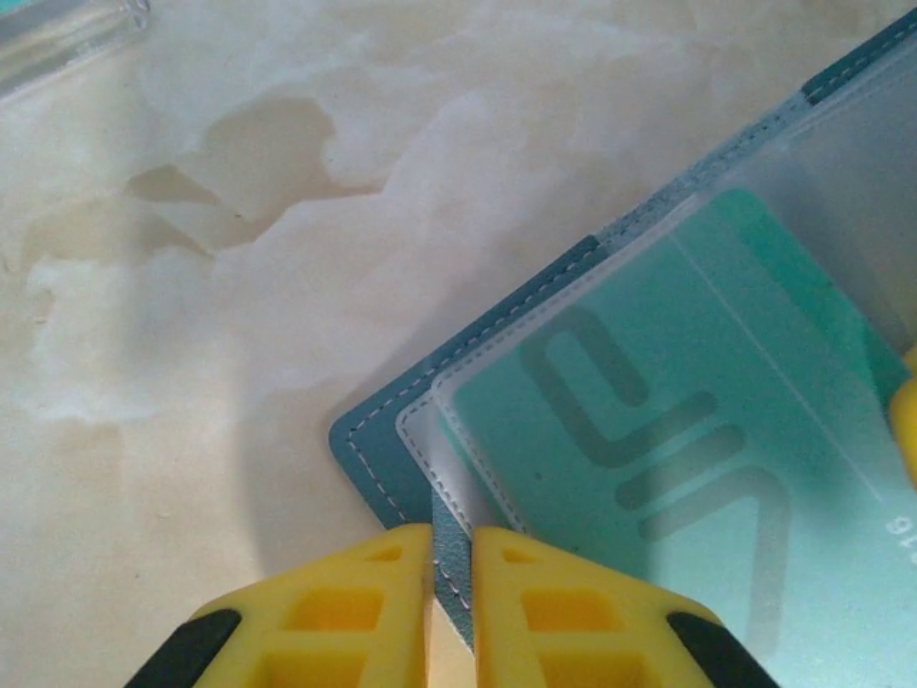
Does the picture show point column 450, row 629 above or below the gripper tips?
below
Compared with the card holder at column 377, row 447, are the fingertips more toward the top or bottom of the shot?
bottom
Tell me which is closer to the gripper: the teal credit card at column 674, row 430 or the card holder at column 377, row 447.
card holder
